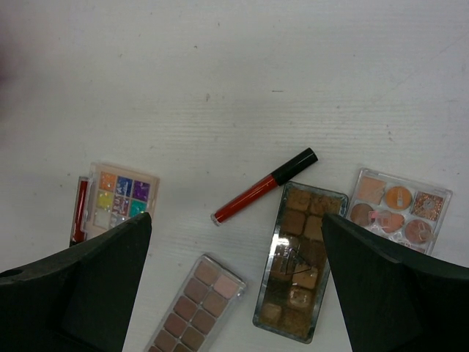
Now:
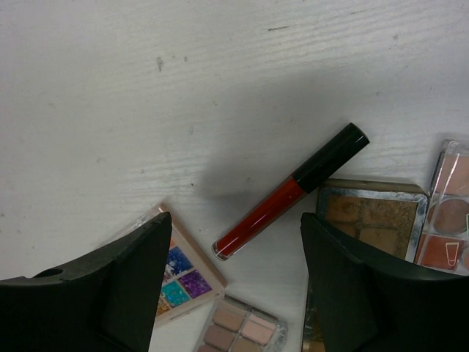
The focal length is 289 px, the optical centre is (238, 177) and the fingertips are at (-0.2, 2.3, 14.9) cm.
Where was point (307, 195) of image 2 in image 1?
[278, 187]
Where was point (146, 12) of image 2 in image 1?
[207, 69]
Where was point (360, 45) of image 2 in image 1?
[320, 108]
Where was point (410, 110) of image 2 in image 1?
[343, 148]
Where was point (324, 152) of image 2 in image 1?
[291, 162]
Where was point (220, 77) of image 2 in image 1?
[240, 110]
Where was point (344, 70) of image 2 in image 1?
[309, 119]
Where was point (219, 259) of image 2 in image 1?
[215, 225]
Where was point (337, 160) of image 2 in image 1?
[298, 168]
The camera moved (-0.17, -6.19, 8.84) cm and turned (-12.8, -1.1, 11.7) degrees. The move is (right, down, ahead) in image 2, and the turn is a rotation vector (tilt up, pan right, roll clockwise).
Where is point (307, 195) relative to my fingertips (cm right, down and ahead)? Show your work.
Match in image 1: (278, 187)
Lens distortion: small
With the camera's turn undone = (278, 187) rotated by (12.8, 1.1, -11.7) degrees = (279, 113)
Parallax in y = 113 − 195 = -82 px
Pixels from centre = 113 − 177 = -64 px
Depth = (focal length × move down − pixels from centre × move ahead) ÷ parallax = (289 × (-6.19) − (-64) × 8.84) ÷ (-82) = (-1788.91 − (-565.76)) ÷ (-82) = -1223.15 ÷ (-82) = 14.9 cm
Right of the camera = (x − centre x) × depth ÷ focal length = (307 − 238) × 14.9 ÷ 289 = 3.6 cm
Down from the camera = (y − centre y) × depth ÷ focal length = (195 − 177) × 14.9 ÷ 289 = 0.9 cm
From the fingertips = (right, down, depth) − fingertips = (3.6, 0.9, 14.9) − (-0.2, 2.3, 14.9) = (3.8, -1.4, 0.0) cm
Is that point where the fingertips would close? maybe
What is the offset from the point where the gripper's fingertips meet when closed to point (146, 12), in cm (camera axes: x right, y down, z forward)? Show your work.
Match in image 1: (207, 69)
Lens distortion: small
With the camera's turn undone = (207, 69) rotated by (12.8, 1.1, -11.7) degrees = (179, -2)
Parallax in x = 179 − 146 = 33 px
Pixels from centre = 179 − 238 = -59 px
Depth = (focal length × move right − pixels from centre × move ahead) ÷ parallax = (289 × (-0.17) − (-59) × 8.84) ÷ 33 = (-49.13 − (-521.56)) ÷ 33 = 472.43 ÷ 33 = 14.3 cm
Right of the camera = (x − centre x) × depth ÷ focal length = (146 − 238) × 14.3 ÷ 289 = -4.6 cm
Down from the camera = (y − centre y) × depth ÷ focal length = (12 − 177) × 14.3 ÷ 289 = -8.2 cm
From the fingertips = (right, down, depth) − fingertips = (-4.6, -8.2, 14.3) − (-0.2, 2.3, 14.9) = (-4.4, -10.5, -0.6) cm
Is that point where the fingertips would close? no
